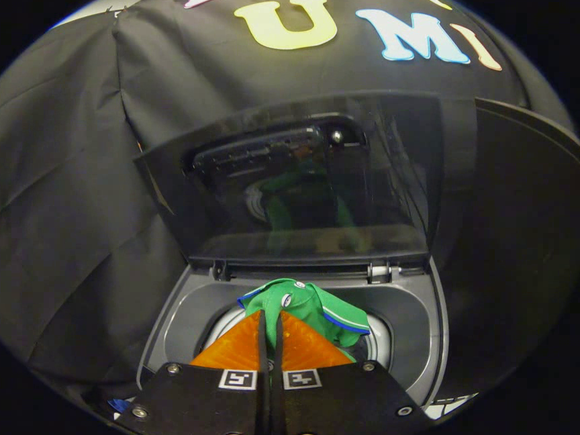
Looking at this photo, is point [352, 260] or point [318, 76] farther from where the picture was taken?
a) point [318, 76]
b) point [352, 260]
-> a
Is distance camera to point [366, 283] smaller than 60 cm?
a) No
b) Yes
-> b
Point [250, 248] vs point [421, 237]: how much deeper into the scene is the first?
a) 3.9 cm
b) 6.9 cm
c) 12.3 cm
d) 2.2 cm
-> b
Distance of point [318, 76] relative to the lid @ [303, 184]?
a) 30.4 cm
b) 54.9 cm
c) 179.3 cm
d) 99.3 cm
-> b
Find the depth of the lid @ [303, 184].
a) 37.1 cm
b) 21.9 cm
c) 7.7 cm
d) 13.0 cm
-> b
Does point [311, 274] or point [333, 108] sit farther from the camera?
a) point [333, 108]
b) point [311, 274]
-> b
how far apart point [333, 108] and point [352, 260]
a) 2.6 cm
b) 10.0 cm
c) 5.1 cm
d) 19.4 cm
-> d
